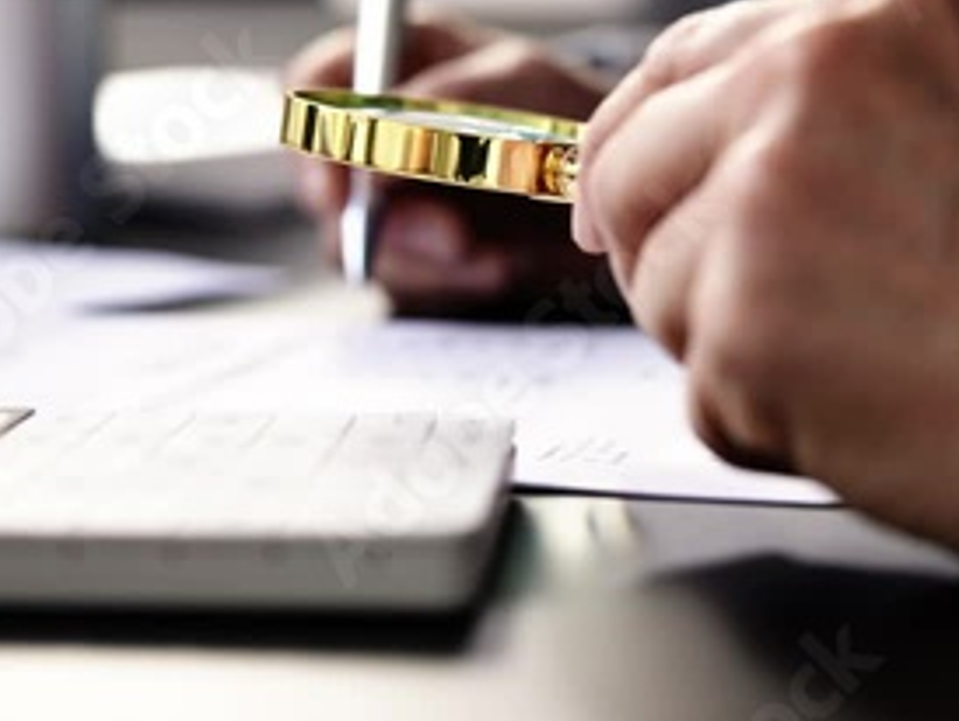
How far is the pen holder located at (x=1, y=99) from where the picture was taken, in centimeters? 103.2 centimeters
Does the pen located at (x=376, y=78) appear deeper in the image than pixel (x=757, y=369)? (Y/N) Y
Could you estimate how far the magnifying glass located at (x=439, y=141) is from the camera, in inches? 25.5 inches
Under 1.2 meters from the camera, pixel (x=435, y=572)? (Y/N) Y
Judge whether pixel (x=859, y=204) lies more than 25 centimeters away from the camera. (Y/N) Y
